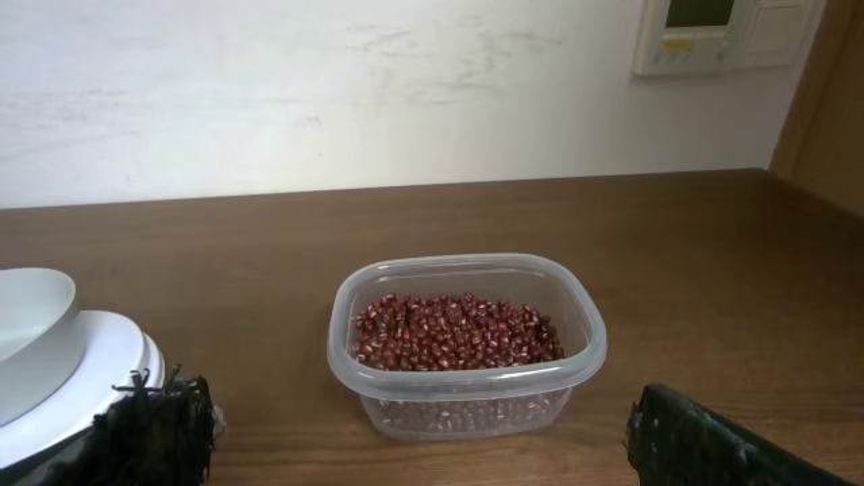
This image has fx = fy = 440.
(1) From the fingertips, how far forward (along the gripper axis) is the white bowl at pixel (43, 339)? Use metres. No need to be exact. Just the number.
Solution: 0.13
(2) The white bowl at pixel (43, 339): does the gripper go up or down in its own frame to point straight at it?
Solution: down
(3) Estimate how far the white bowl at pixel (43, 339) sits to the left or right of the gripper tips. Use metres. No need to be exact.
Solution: left by 0.22
